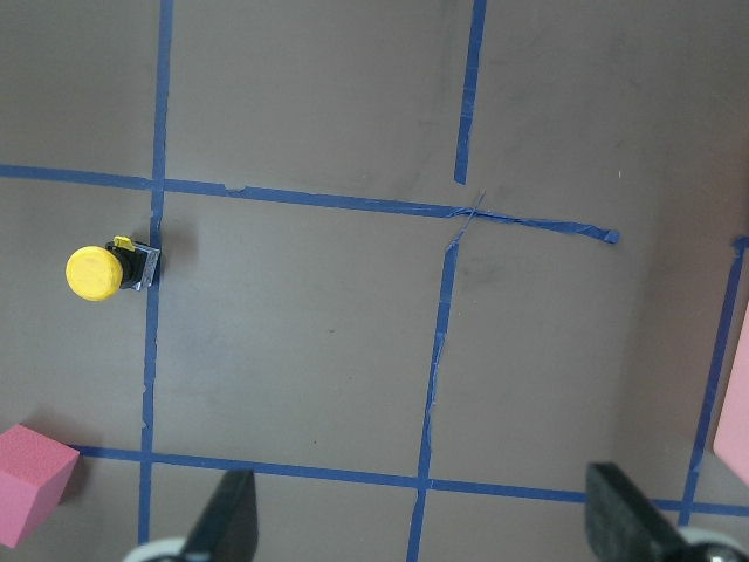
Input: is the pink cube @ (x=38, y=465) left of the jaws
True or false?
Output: True.
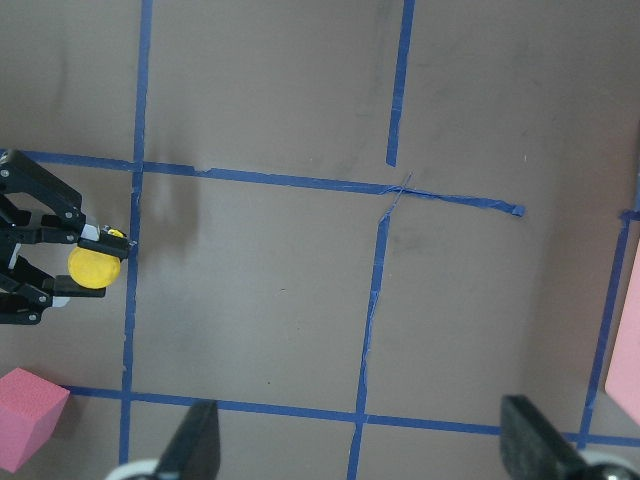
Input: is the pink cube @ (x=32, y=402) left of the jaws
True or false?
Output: True.
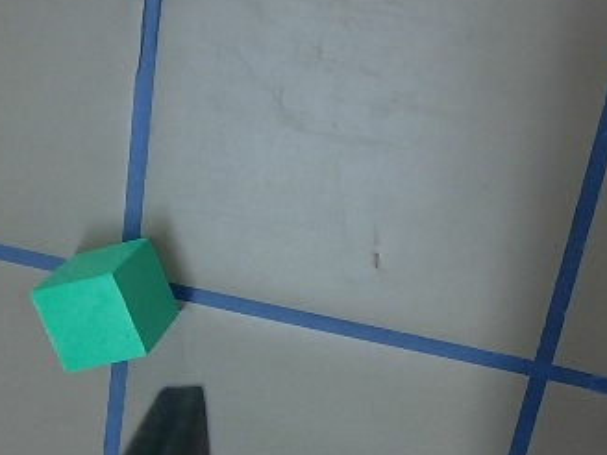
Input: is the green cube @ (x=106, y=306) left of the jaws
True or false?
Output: True.
